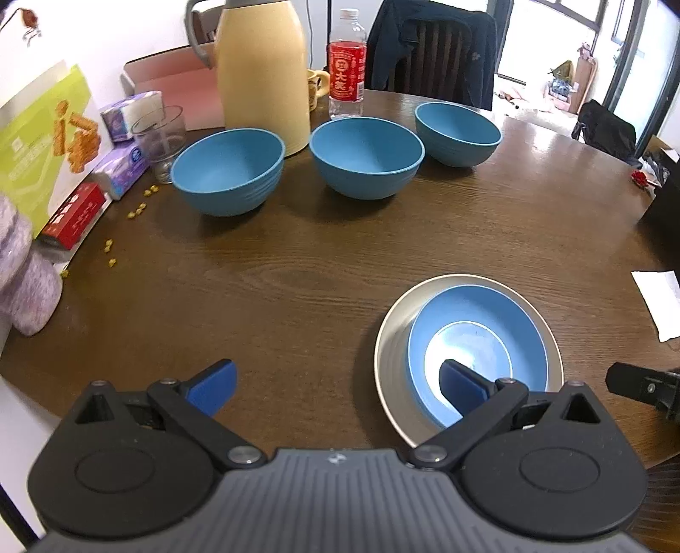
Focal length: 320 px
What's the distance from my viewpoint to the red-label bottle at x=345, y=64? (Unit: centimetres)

44.5 cm

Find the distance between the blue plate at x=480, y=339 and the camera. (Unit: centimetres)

28.5 cm

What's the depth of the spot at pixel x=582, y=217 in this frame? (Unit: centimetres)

43.5 cm

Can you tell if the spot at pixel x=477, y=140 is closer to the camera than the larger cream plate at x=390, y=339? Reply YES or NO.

NO

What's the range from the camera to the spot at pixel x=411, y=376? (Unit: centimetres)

23.7 cm

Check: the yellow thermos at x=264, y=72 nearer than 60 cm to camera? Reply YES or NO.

YES

